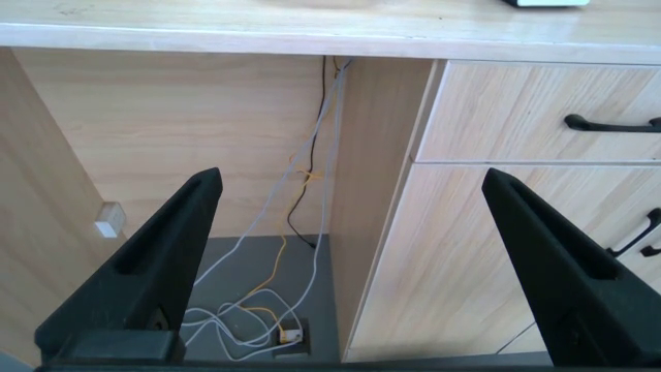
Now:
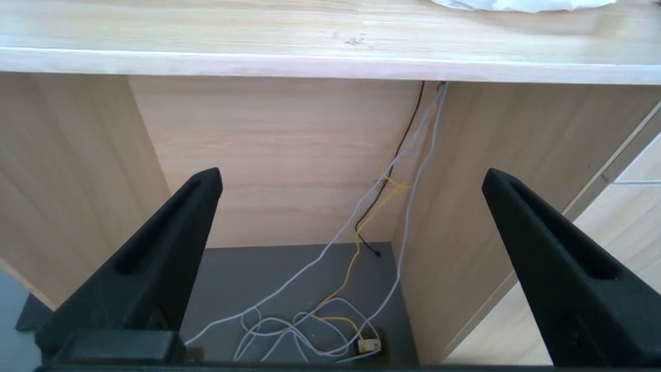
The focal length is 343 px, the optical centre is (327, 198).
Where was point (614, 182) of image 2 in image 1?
[415, 161]
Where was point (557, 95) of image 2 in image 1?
[387, 76]
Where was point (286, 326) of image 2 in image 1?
[209, 316]
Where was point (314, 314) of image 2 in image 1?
[239, 305]
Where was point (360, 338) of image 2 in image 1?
[280, 328]
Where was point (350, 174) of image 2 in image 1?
[270, 164]
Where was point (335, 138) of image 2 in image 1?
[246, 128]
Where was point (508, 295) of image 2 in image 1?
[375, 281]
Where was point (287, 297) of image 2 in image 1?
[215, 287]
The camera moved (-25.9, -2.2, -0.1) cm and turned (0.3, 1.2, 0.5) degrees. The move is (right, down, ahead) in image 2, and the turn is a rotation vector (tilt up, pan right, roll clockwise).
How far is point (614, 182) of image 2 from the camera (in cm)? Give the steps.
In image 1: (415, 161)
Lens distortion: small
With the camera's turn undone = (415, 161) rotated by (-0.3, -1.2, -0.5) degrees = (407, 162)
Parallax in x = 407 - 614 = -207 px
Pixels from centre = 407 - 327 = 80 px
Depth = (focal length * move right - pixels from centre * move ahead) / parallax = (343 * (-25.9) - 80 * (-0.1)) / (-207) = (-8883.7 - (-8)) / (-207) = -8875.7 / (-207) = 42.9 cm
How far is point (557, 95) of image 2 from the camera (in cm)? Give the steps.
In image 1: (387, 76)
Lens distortion: small
With the camera's turn undone = (387, 76) rotated by (-0.3, -1.2, -0.5) degrees = (378, 78)
Parallax in x = 378 - 557 = -179 px
Pixels from centre = 378 - 327 = 51 px
Depth = (focal length * move right - pixels from centre * move ahead) / parallax = (343 * (-25.9) - 51 * (-0.1)) / (-179) = (-8883.7 - (-5.1)) / (-179) = -8878.6 / (-179) = 49.6 cm
